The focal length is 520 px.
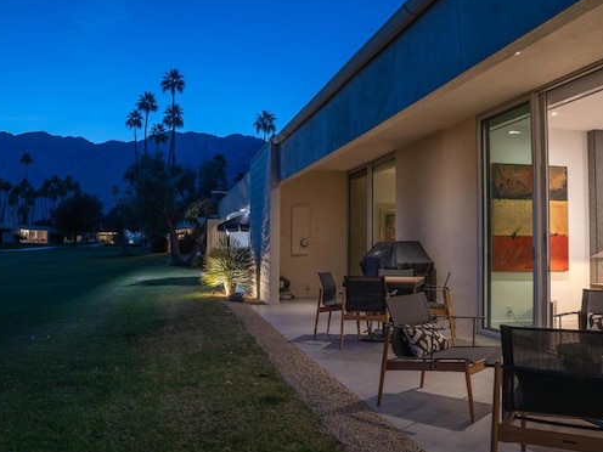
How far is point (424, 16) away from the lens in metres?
4.89

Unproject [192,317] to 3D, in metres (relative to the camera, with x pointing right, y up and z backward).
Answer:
(-1.87, -1.58, -8.79)

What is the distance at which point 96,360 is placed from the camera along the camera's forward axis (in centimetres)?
559

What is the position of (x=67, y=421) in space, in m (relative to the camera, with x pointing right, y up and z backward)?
(-1.65, -1.37, -3.56)

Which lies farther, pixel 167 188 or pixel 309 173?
pixel 167 188

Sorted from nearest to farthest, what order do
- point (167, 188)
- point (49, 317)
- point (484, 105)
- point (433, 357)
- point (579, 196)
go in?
point (433, 357) < point (484, 105) < point (579, 196) < point (49, 317) < point (167, 188)

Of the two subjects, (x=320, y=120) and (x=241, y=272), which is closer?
(x=320, y=120)

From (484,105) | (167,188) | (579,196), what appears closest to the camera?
(484,105)

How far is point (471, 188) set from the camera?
22.5 feet

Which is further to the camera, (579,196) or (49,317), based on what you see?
(49,317)

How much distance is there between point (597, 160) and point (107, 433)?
7.22 m

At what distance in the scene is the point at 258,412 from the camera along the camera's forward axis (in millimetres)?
3790

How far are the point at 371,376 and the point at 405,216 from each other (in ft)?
14.1

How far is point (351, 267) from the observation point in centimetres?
1186

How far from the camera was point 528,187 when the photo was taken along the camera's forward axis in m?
5.72

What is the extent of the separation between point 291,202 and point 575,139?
5.98 metres

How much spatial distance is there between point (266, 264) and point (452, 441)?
25.8 ft

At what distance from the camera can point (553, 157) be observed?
7.22 m

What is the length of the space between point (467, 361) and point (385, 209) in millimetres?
7377

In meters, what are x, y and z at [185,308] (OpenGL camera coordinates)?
(-2.29, -1.62, -10.07)

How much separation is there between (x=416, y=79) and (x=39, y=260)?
32.2 m

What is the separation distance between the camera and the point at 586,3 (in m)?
3.02

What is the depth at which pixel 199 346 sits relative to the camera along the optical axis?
6.29m
